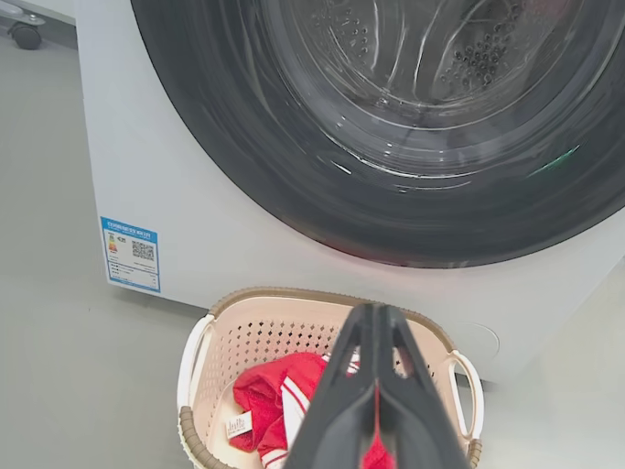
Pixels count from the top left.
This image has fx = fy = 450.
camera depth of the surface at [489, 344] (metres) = 0.57
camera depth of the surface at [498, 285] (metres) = 0.50
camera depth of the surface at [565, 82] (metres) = 0.38
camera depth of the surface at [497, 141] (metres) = 0.42
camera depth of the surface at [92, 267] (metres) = 0.67
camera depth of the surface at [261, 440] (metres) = 0.49
